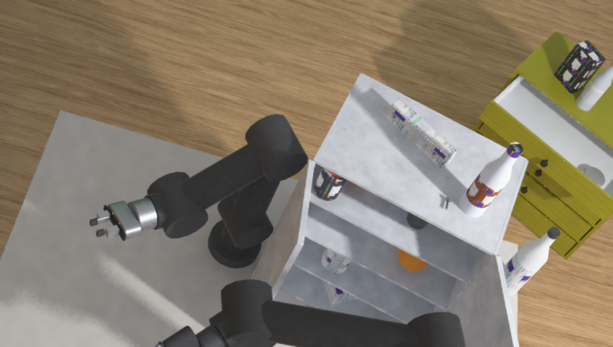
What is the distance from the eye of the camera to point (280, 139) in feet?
7.193

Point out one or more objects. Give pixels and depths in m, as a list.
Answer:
- bottle [528,260]: 2.623 m

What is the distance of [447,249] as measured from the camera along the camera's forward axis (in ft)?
7.461

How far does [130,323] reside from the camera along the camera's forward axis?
7.833 feet

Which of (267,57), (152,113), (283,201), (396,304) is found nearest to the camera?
(396,304)

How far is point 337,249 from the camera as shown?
2.350 m

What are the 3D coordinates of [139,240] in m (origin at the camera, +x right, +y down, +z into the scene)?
(-0.443, 0.177, 2.529)

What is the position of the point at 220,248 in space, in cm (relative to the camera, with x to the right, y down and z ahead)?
(-22.8, 19.9, 254.5)

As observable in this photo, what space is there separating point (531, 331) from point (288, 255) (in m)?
1.790

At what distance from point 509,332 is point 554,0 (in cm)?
307.7

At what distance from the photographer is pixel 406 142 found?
2.246 metres

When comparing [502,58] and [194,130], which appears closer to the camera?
[194,130]

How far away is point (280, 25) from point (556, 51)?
1183 mm

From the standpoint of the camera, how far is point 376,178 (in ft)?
7.085

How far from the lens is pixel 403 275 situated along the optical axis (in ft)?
7.746

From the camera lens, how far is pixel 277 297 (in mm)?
2549

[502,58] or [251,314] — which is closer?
[251,314]

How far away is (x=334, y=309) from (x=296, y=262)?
20.2cm
